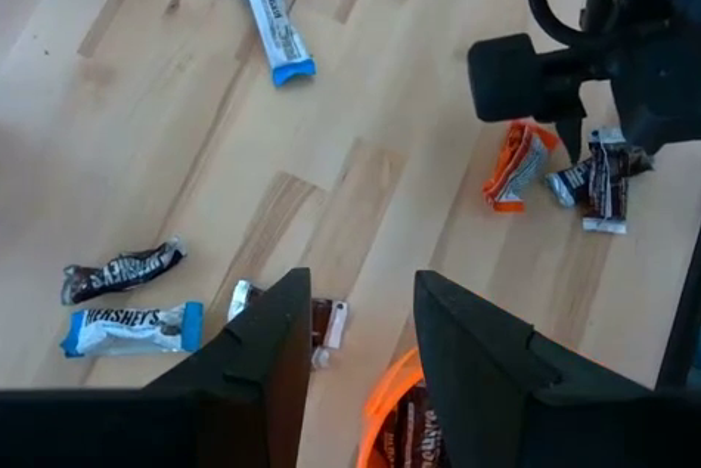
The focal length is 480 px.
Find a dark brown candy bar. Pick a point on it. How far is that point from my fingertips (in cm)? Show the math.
Where the fingertips would meet: pixel (365, 290), depth ≈ 11.0 cm
Dark brown candy bar: pixel (135, 267), depth ≈ 31.9 cm
Forward = object depth − fingertip depth = 31.9 − 11.0 = 20.9 cm
Right of the fingertips ≈ -13.5 cm
Down from the fingertips ≈ 2.2 cm
Distance = √(forward² + right² + down²) = √(20.9² + (-13.5)² + 2.2²) = 25.0 cm
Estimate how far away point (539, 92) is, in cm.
28.1
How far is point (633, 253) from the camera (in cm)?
36.1
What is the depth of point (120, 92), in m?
0.356
